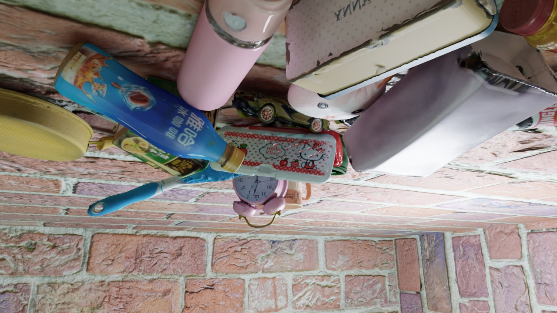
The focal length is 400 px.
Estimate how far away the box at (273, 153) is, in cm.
64.6
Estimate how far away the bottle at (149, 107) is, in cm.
46.3
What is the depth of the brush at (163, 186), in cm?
71.6
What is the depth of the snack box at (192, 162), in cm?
72.8
